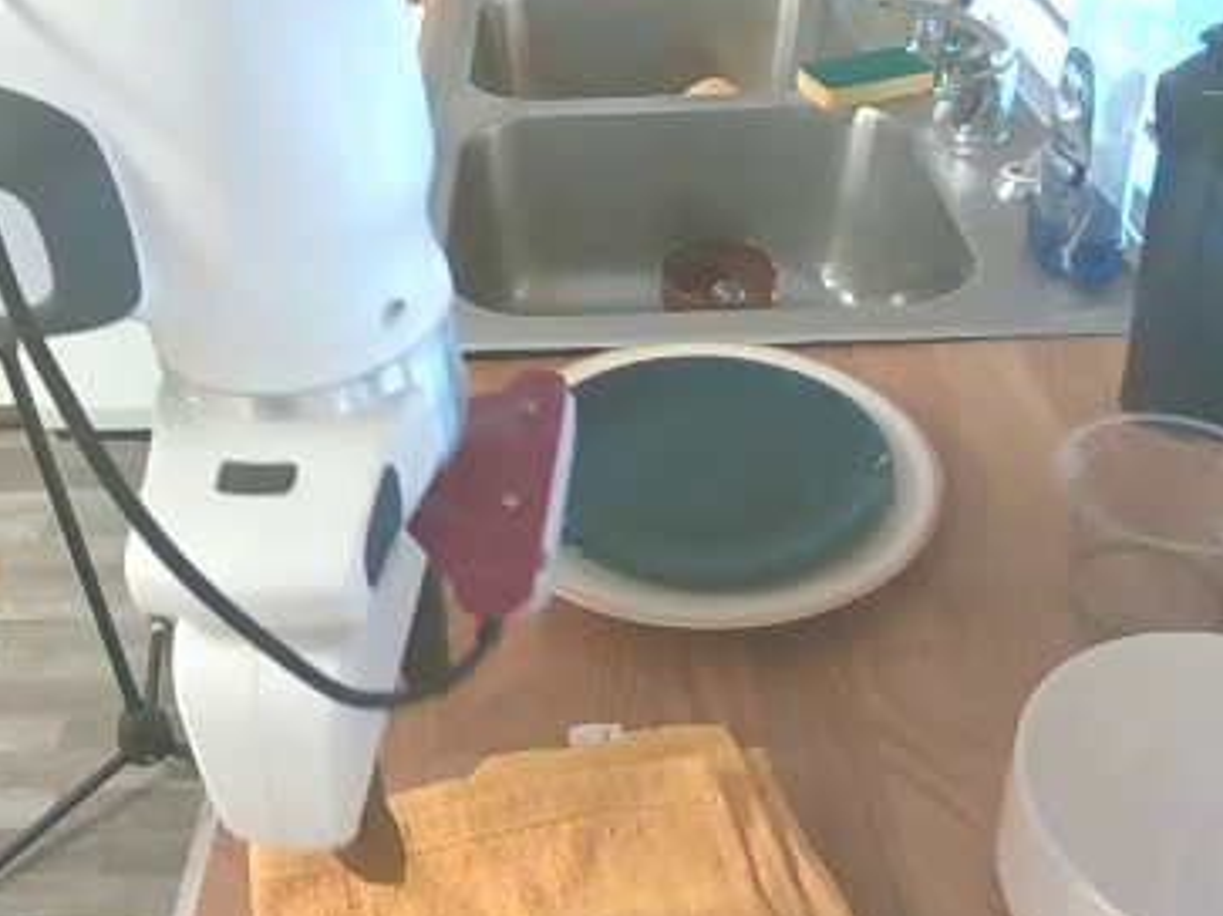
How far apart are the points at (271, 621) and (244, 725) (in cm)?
3.3
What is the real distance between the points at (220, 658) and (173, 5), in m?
0.165
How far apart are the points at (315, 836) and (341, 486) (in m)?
0.100
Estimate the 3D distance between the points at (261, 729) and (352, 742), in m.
0.036
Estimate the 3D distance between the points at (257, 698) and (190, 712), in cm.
2.1
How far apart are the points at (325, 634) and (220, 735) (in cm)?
4.1
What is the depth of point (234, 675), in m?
0.343
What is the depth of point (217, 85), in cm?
30.2
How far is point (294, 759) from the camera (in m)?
0.347
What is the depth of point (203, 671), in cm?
34.5
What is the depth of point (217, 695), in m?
0.345
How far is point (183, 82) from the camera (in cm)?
30.3
